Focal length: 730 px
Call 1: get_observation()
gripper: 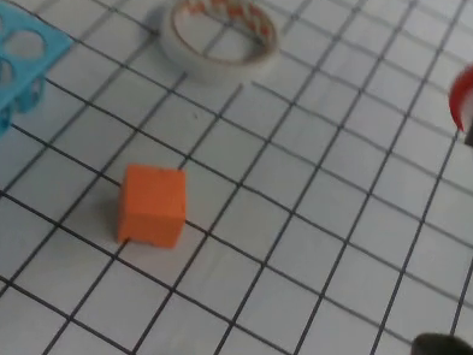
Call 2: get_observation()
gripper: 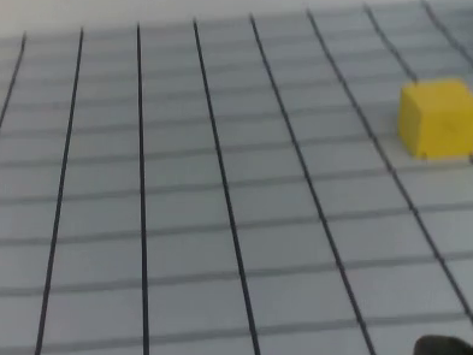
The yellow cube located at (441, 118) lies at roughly forty-four centimetres from the camera.
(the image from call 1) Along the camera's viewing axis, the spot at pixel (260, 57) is fifty-six centimetres out.
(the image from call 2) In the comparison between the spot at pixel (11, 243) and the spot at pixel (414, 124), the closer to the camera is the spot at pixel (11, 243).
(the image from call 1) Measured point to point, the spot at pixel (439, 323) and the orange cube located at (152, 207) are nineteen centimetres apart.
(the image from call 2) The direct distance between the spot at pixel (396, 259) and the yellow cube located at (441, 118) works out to ten centimetres.
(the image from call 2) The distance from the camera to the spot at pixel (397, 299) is thirty-five centimetres.
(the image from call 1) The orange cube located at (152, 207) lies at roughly forty-one centimetres from the camera.
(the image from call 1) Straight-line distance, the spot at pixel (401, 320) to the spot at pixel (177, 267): fourteen centimetres.
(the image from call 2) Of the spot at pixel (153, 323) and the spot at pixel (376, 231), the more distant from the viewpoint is the spot at pixel (376, 231).
